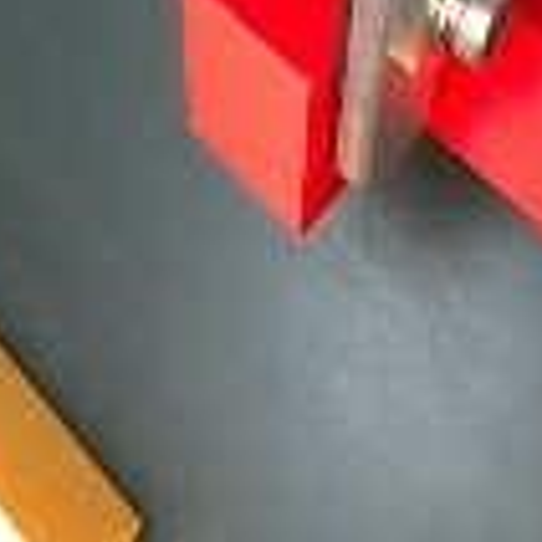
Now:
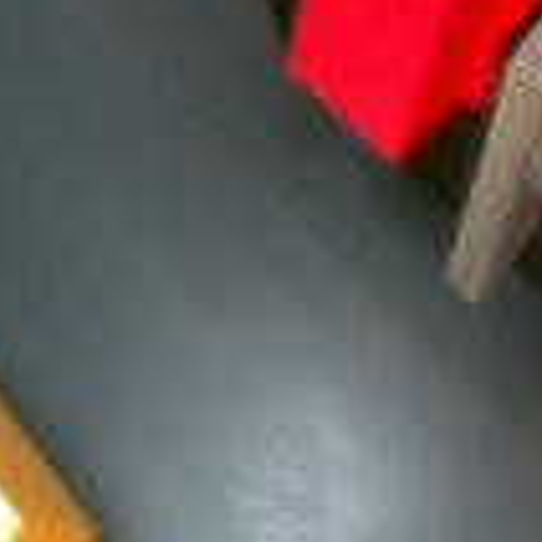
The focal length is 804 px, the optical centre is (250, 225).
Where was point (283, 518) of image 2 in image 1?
[311, 505]
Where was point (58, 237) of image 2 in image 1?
[81, 232]
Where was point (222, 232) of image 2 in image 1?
[234, 216]
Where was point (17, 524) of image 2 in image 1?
out of view
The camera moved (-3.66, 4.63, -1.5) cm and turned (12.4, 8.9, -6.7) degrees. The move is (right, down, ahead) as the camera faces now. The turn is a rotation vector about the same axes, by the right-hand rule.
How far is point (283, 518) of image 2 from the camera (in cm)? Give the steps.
Same point in image 1: (311, 505)
Lens distortion: small, but non-square pixels can throw off triangulation
Depth by eye ≈ 22.9 cm
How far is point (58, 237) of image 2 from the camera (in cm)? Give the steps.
Same point in image 1: (81, 232)
Lens distortion: small
Corrected for the turn = (81, 232) rotated by (-12.4, -8.9, 6.7) degrees = (-71, 384)
Shift in y = 384 - 237 = 147 px
Pixels from centre = 384 - 225 = 159 px
Depth = (focal length × move down - pixels from centre × move ahead) / shift = (804 × 4.63 - 159 × (-1.5)) / 147 = (3722.52 - (-238.5)) / 147 = 3961.02 / 147 = 26.9 cm
